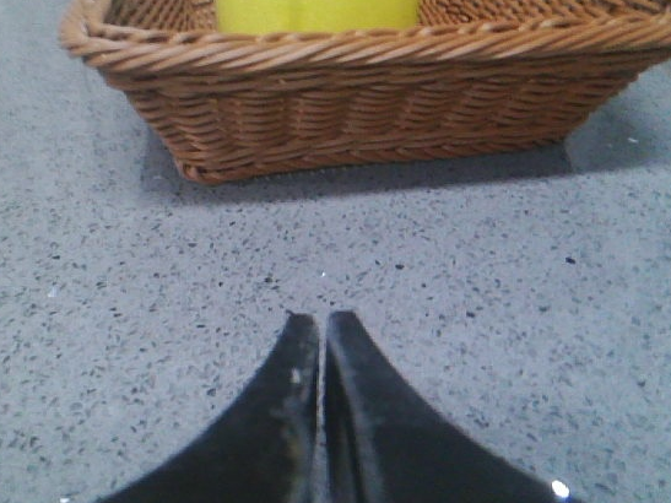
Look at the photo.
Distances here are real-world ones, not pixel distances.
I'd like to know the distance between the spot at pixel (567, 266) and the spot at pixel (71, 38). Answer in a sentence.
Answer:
The direct distance between the spot at pixel (567, 266) and the spot at pixel (71, 38) works out to 17.9 centimetres.
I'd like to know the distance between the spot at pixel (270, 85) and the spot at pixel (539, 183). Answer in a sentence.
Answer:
The direct distance between the spot at pixel (270, 85) and the spot at pixel (539, 183) works out to 12.1 centimetres.
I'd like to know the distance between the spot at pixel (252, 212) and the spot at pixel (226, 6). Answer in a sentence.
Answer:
The direct distance between the spot at pixel (252, 212) and the spot at pixel (226, 6) works out to 11.9 centimetres.
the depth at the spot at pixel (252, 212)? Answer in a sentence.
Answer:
The range from the camera to the spot at pixel (252, 212) is 23.1 centimetres.
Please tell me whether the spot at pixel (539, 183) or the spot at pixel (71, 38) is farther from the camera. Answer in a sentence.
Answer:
Depth comparison of the spot at pixel (539, 183) and the spot at pixel (71, 38): the farther is the spot at pixel (539, 183).
